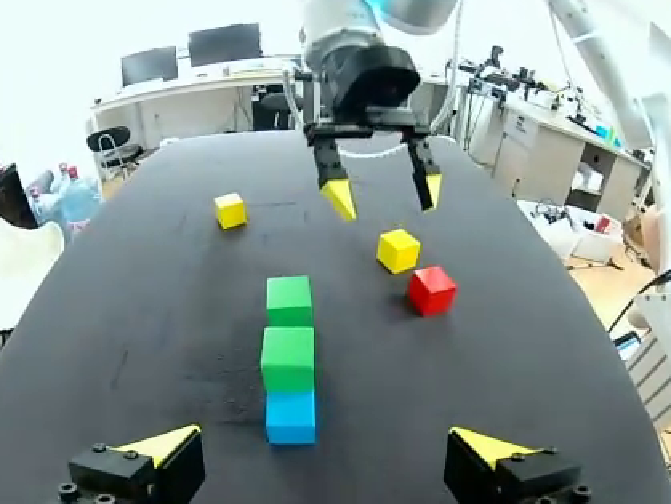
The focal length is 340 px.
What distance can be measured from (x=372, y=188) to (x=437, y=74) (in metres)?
2.547

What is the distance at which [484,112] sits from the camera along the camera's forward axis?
215.3 centimetres

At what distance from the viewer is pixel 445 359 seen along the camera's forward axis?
0.848 feet

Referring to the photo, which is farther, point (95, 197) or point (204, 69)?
point (204, 69)

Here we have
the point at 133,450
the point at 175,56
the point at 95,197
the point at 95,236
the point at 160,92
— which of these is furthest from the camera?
the point at 175,56

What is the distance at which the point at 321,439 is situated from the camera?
200 mm

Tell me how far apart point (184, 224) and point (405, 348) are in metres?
0.316

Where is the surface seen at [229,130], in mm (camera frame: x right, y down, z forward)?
(-987, -1201, 2994)

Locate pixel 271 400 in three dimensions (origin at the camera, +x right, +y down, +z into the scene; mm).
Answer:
(-40, 91, 191)

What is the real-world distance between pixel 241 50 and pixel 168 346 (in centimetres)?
293.5

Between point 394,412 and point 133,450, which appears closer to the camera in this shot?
point 133,450

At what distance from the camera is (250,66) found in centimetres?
246.3

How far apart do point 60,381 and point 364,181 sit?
0.478m

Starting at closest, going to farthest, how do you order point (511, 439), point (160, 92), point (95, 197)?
point (511, 439) → point (95, 197) → point (160, 92)

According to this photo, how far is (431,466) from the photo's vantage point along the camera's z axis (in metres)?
0.184

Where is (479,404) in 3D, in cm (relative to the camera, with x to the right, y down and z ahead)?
(11.3, 11.3, 22.4)

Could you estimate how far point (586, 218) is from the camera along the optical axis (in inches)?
70.83

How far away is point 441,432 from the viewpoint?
20.5cm

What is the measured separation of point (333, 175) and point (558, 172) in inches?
79.92

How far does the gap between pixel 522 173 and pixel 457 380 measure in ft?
6.378

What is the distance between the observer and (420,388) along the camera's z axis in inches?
9.28

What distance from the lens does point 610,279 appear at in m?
1.691
